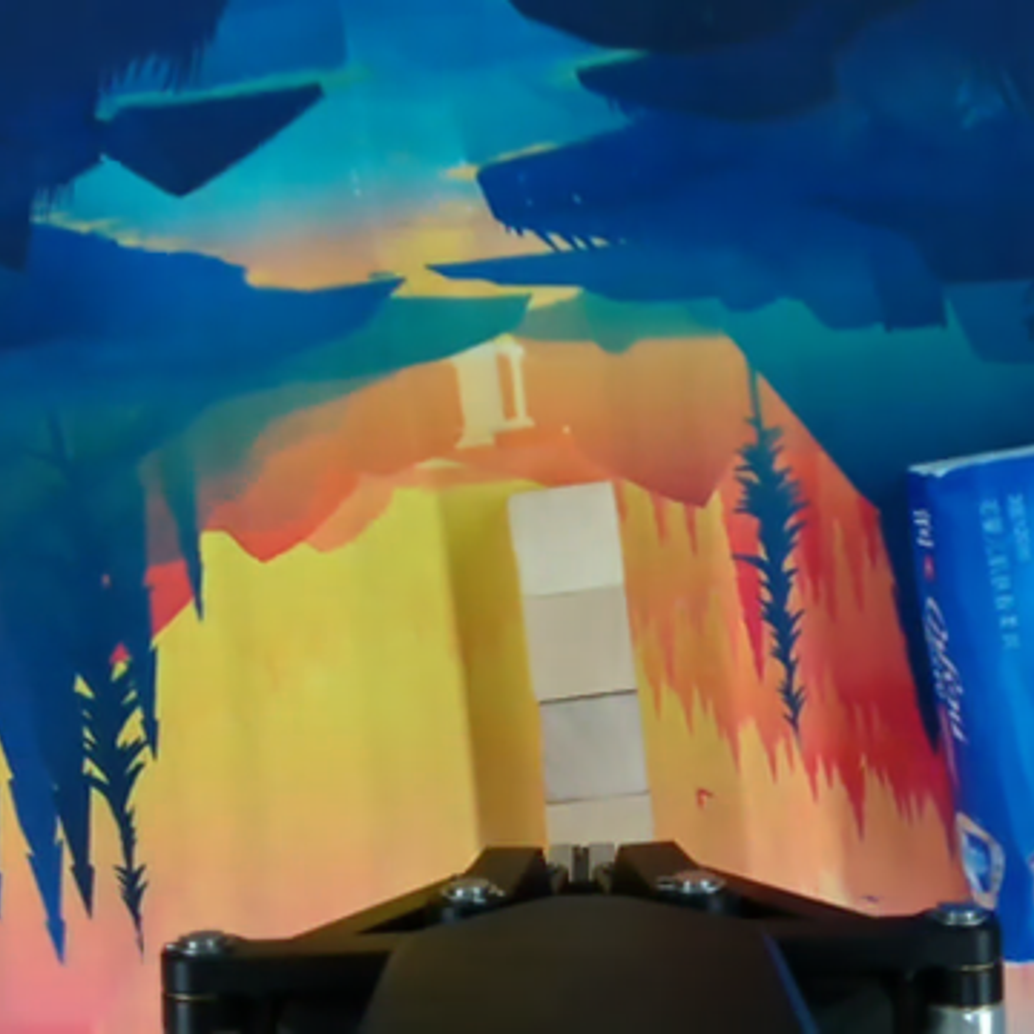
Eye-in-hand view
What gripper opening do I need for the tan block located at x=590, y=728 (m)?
0.027m
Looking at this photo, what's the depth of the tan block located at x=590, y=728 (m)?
0.364m
